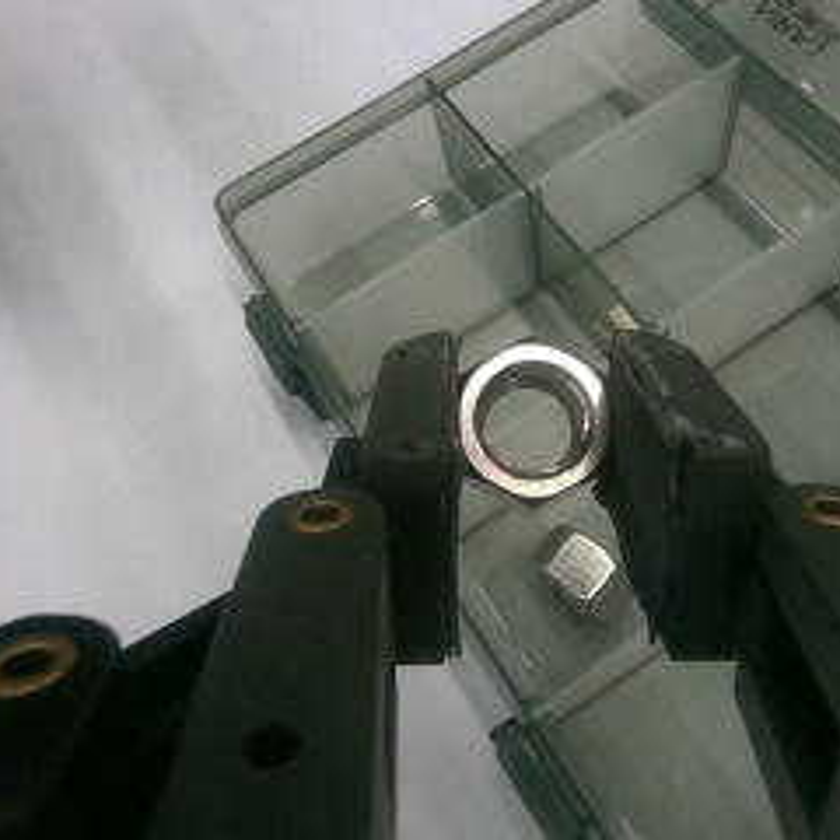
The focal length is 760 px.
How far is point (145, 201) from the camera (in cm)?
25.3
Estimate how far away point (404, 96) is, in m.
0.199
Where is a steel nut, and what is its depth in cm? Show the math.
Pixel: (533, 365)
Edge pixels: (533, 344), (533, 502)
Span in the image = 502 - 344 = 158 px
Real span ≈ 1.9 cm
Depth = focal length × real span / span in the image = 760 × 1.9 / 158 = 9.1 cm
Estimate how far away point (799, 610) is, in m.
0.066
